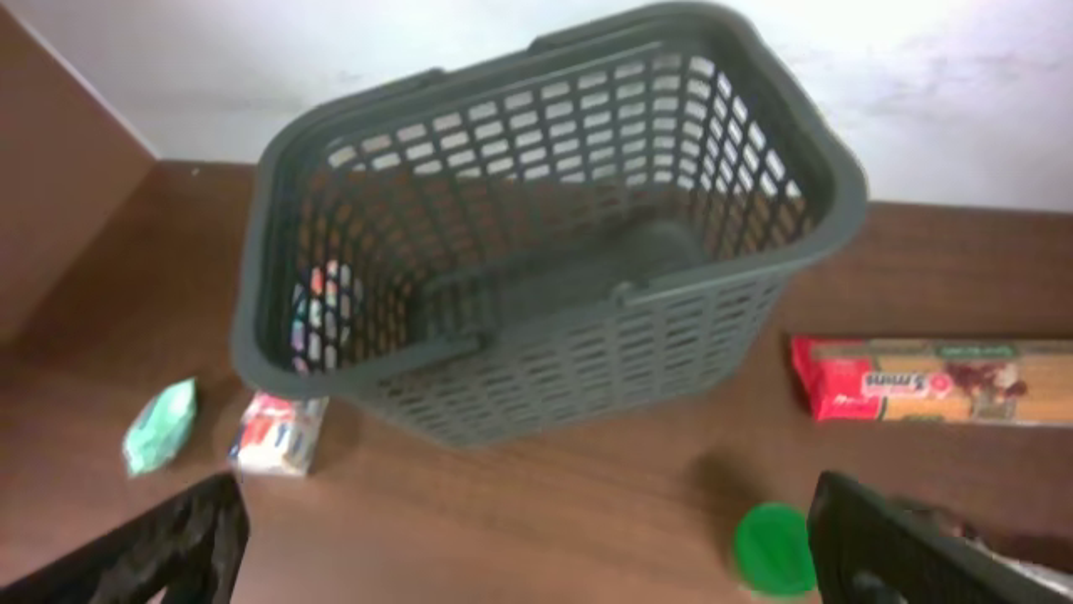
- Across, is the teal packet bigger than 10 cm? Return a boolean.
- false
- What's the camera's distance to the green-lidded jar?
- 41.0 cm
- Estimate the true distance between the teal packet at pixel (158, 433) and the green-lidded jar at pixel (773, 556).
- 66.3 cm
